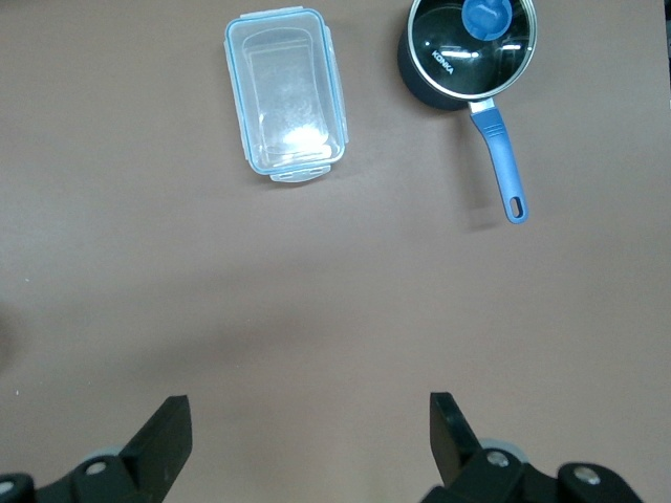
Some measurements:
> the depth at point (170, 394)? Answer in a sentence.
Measured from the camera, point (170, 394) is 63.3 cm away.
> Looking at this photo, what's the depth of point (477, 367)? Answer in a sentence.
Point (477, 367) sits 65.2 cm from the camera.
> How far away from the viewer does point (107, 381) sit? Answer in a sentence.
The image puts point (107, 381) at a depth of 62.8 cm.
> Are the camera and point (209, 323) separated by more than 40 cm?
yes
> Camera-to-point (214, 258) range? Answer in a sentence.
Point (214, 258) lies at roughly 61.7 cm from the camera.
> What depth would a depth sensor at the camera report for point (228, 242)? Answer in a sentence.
The distance between the lens and point (228, 242) is 61.5 cm.
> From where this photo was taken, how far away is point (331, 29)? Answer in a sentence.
The camera is separated from point (331, 29) by 59.2 cm.
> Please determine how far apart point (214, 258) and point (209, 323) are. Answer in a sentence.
Point (214, 258) and point (209, 323) are 10.2 cm apart.
